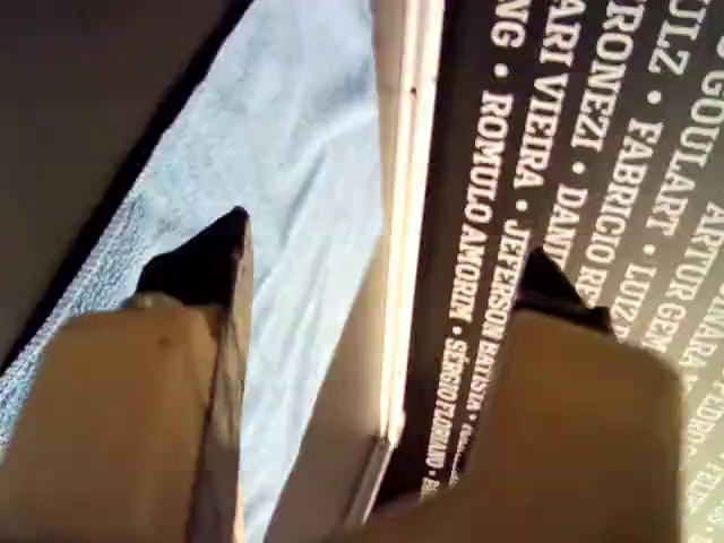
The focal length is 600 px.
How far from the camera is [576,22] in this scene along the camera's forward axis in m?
0.468

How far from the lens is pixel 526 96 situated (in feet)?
1.710

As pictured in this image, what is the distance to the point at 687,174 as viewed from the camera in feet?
1.691

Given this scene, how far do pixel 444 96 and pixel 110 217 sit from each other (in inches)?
17.23

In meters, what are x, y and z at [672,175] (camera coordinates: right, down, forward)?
(0.295, -0.093, 0.521)

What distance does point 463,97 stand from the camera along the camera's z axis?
54.0 centimetres

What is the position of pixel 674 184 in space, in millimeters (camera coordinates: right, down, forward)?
(300, -85, 526)

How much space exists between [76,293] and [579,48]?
462 mm

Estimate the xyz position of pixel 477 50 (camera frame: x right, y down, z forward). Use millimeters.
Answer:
(120, -198, 508)

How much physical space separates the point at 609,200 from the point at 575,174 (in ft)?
0.138

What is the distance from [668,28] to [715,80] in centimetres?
5.7

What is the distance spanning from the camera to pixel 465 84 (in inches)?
20.89

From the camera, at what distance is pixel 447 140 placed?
0.574 metres

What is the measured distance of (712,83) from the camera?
46.1 cm

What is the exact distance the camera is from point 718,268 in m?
0.562

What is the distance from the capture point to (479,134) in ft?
1.837

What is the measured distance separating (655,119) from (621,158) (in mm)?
45

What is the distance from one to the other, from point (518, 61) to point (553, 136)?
78 millimetres
